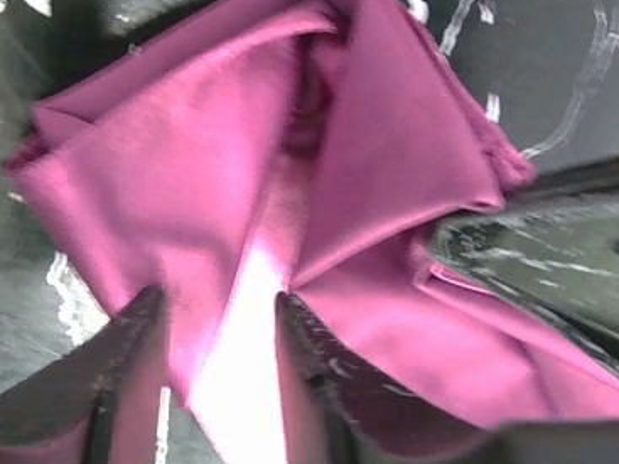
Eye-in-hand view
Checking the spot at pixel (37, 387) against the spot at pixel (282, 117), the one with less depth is the spot at pixel (37, 387).
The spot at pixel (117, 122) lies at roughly 14 cm from the camera.
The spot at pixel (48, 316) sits 16 cm from the camera.
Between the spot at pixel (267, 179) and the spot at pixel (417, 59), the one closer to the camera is the spot at pixel (417, 59).
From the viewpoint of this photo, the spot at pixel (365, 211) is 14 cm away.
